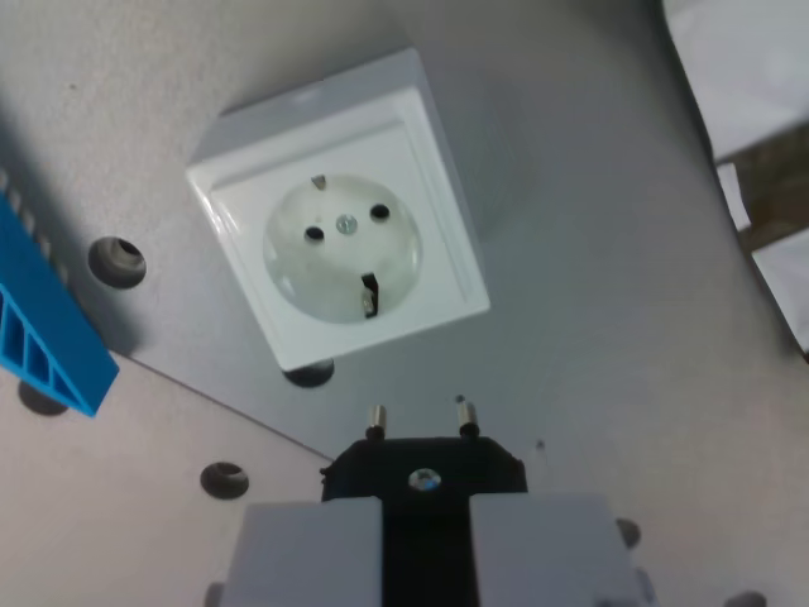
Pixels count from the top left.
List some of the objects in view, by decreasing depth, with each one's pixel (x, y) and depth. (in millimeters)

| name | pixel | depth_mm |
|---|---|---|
| blue plastic part | [46, 339] | 225 |
| white power socket | [336, 206] | 204 |

